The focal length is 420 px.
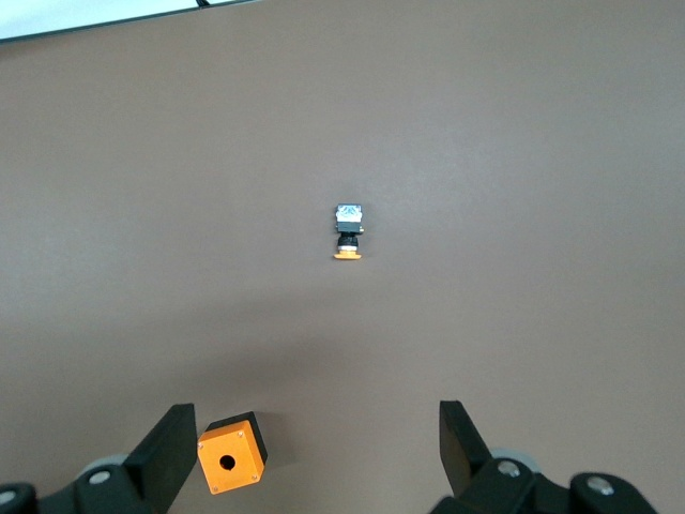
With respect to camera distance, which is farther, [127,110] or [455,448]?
[127,110]

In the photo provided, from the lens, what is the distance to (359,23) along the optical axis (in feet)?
1.944

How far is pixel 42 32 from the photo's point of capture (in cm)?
59.9

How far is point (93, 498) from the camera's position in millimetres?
96

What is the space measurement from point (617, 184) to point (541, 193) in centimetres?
11.2

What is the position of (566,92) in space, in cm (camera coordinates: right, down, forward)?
(32.1, -24.1, 59.5)

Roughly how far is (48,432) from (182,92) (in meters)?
0.556

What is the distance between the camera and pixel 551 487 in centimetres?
10.4

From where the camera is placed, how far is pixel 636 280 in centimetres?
60.9

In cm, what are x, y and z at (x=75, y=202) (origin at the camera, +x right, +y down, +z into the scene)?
(-40.2, -8.3, 61.3)

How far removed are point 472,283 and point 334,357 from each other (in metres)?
0.233

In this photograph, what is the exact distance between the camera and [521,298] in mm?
614

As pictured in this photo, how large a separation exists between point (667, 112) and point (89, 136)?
84.6cm

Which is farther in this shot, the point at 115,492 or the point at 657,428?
the point at 657,428

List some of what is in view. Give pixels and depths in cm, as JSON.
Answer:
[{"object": "orange-capped button", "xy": [348, 231], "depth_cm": 58.7}]

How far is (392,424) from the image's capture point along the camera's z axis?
24.69 inches

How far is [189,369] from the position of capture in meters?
0.626

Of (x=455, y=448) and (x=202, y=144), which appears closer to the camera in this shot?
(x=455, y=448)
